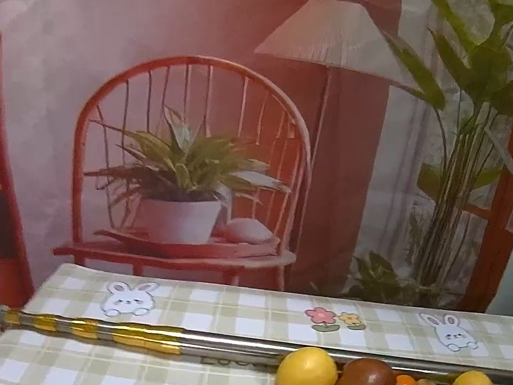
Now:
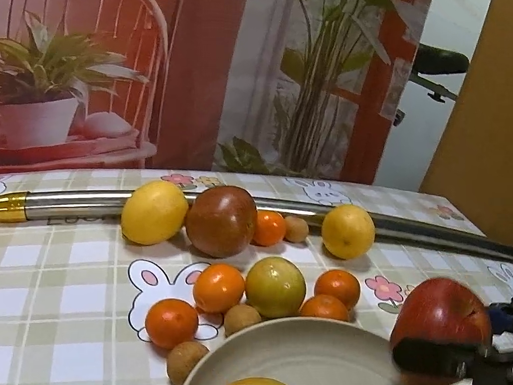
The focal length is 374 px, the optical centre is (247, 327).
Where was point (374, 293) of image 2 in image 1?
out of view
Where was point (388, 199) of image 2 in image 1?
[509, 335]
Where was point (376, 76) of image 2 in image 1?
[505, 190]
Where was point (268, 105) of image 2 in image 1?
[404, 221]
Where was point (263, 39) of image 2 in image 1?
[401, 154]
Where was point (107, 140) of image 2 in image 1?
[249, 245]
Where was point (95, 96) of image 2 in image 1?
[238, 201]
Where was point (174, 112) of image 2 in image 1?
[314, 224]
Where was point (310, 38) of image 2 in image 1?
[446, 152]
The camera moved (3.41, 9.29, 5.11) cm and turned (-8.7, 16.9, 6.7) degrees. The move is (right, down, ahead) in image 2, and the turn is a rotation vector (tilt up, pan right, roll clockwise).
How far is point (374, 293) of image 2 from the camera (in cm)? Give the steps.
Match in image 1: out of view, so can't triangulate
Estimated depth ≈ 34.1 cm
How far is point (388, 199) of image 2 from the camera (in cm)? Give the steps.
Match in image 1: (509, 335)
Lens distortion: too large to triangulate
Estimated depth ≈ 54.1 cm
